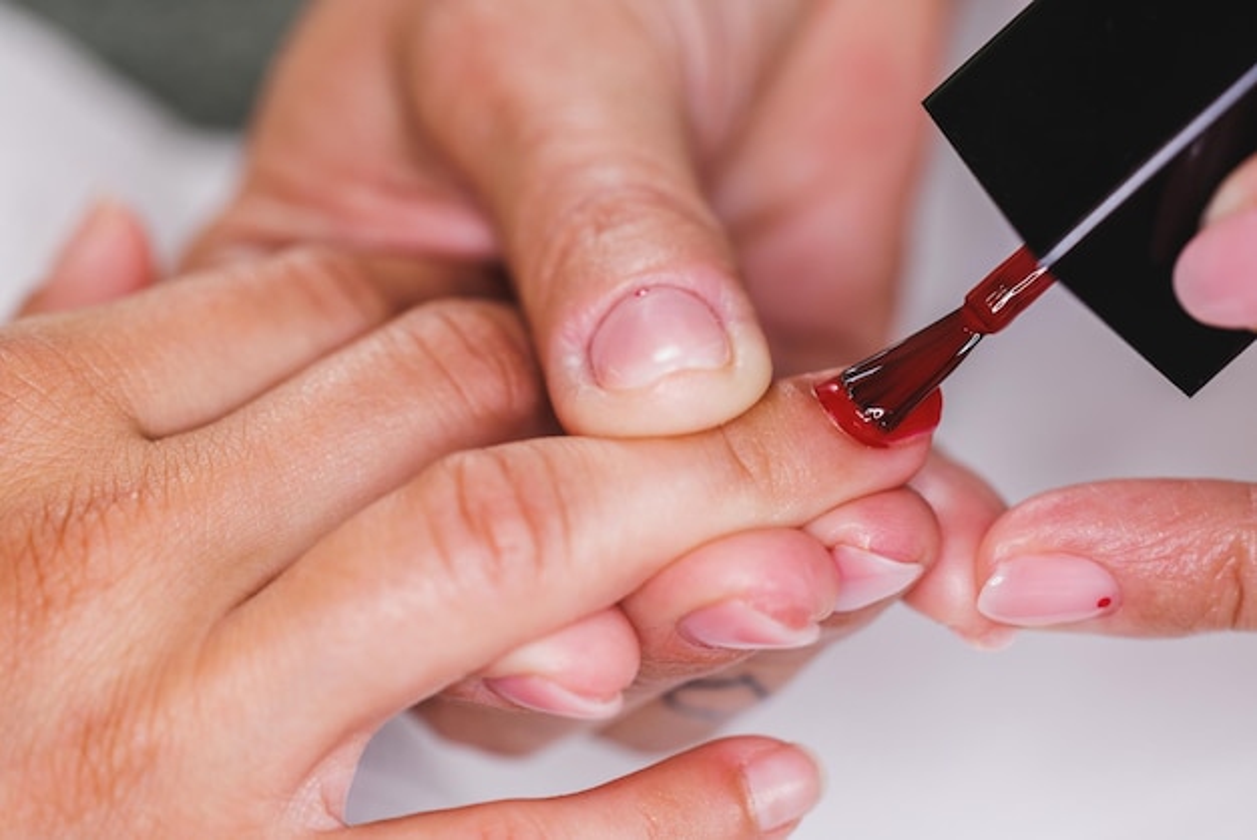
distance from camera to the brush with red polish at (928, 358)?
About 18.8 centimeters from the camera.
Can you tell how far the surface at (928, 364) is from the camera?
18.8 centimeters, roughly.
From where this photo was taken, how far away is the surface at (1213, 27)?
Depth: 16.7 centimeters.
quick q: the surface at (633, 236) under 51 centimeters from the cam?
yes
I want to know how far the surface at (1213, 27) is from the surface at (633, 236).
Close to 6.1 centimeters.
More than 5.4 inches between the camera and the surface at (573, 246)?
yes
